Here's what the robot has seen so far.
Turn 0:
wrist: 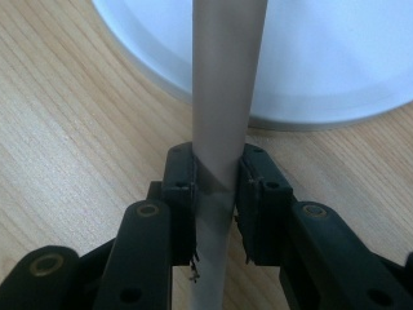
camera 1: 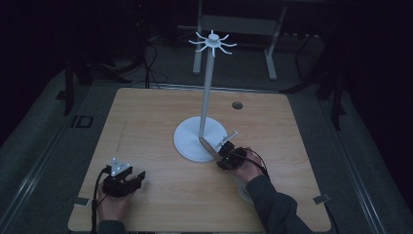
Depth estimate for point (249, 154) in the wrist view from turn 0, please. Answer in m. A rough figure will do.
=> about 0.09 m
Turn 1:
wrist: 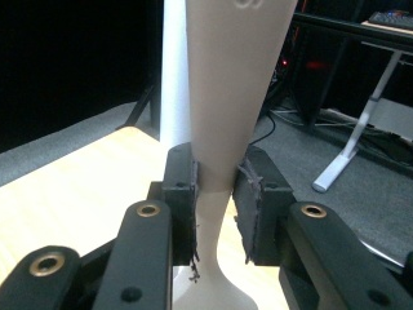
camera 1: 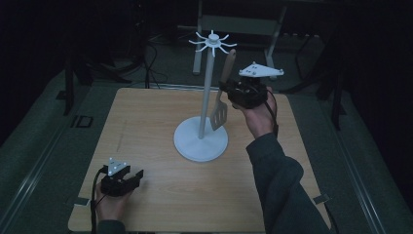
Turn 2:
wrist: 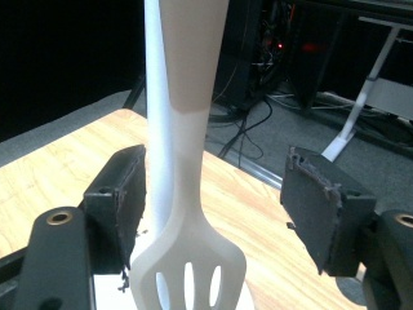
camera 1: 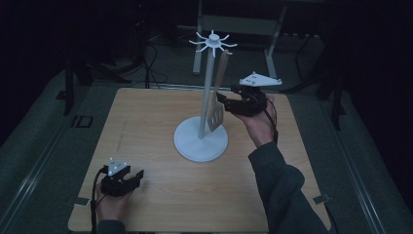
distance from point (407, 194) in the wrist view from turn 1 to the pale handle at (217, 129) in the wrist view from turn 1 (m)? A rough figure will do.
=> about 1.80 m
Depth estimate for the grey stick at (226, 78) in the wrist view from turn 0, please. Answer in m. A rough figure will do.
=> about 0.07 m
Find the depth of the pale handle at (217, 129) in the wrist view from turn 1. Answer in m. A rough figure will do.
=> about 0.08 m
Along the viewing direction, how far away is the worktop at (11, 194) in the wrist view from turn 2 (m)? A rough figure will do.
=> about 0.43 m
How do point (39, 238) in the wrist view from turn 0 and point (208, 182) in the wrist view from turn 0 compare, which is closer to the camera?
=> point (208, 182) in the wrist view from turn 0
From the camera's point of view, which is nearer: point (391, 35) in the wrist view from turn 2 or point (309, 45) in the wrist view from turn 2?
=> point (391, 35) in the wrist view from turn 2
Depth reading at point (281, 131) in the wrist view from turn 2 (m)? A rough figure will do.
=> about 1.76 m
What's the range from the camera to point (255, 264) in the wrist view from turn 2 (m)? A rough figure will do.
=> about 0.38 m
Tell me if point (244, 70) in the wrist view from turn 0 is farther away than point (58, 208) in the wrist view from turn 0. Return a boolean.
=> false
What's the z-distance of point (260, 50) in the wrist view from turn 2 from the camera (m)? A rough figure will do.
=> about 1.75 m
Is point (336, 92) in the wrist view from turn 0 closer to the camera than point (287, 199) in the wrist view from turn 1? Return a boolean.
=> false
